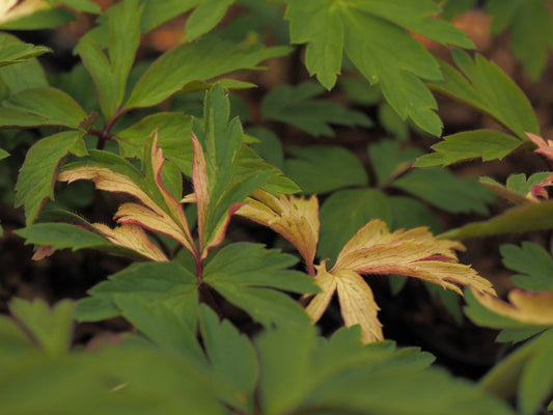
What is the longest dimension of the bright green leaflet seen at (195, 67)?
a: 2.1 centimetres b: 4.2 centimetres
b
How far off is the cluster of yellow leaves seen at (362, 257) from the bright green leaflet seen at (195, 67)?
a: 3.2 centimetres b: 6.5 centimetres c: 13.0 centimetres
b
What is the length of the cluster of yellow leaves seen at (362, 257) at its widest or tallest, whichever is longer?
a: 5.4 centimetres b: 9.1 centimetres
a
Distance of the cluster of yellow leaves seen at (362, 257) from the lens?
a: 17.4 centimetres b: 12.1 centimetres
a
